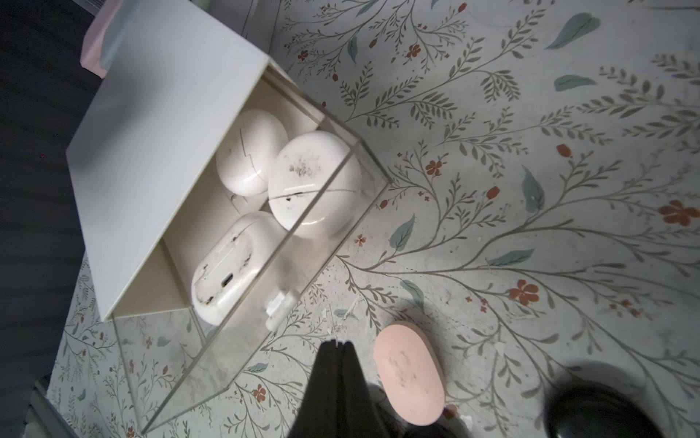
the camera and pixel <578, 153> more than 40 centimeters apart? No.
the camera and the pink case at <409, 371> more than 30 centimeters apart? No.
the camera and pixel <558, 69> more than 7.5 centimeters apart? Yes.
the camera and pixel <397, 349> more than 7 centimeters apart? Yes.
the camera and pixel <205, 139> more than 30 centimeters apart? No.
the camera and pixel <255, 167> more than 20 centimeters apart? No.
